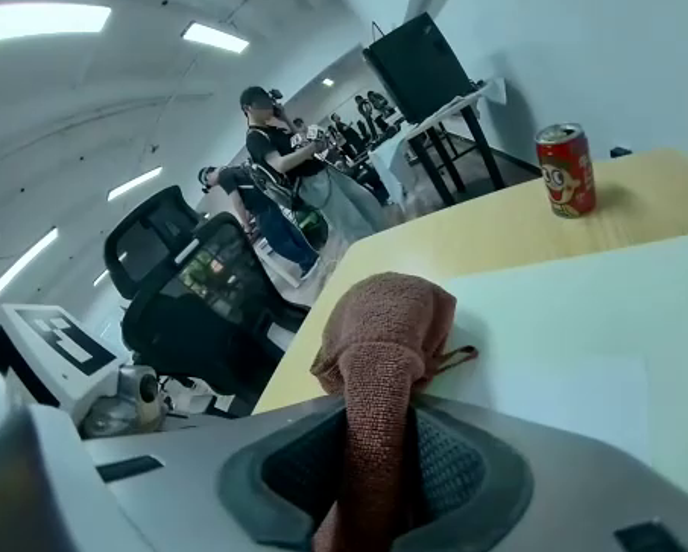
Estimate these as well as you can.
Input: Between pixel 307,277 and the brown cloth at 381,338, which is nearer the lens?
Output: The brown cloth at 381,338 is in front.
Input: How far does the camera sit from pixel 263,93? Roughly is fine.
Output: About 1.3 metres.
Input: Work out how far pixel 553,213 is from the camera's viewpoint. Roughly is fine.
Output: Approximately 0.2 metres.
Input: Of pixel 421,154 and pixel 316,432, which one is farther from the camera?
Output: Pixel 421,154 is more distant.
Input: Need the farther of pixel 322,104 and pixel 251,101 from the camera.
Output: Pixel 322,104, I'd say.
